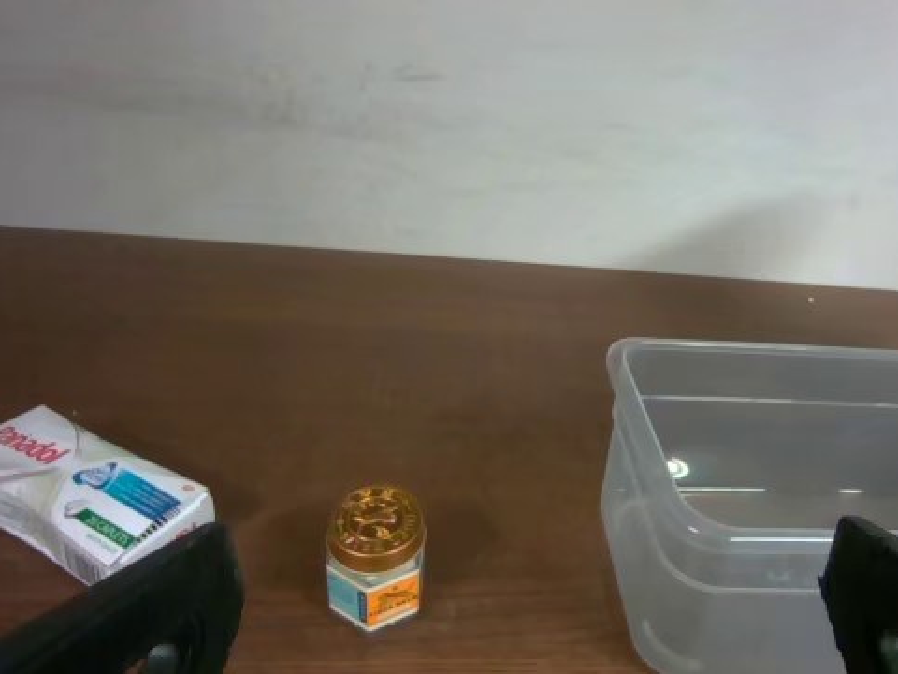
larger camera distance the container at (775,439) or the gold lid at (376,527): container
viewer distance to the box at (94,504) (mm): 257
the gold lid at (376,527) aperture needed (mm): 37
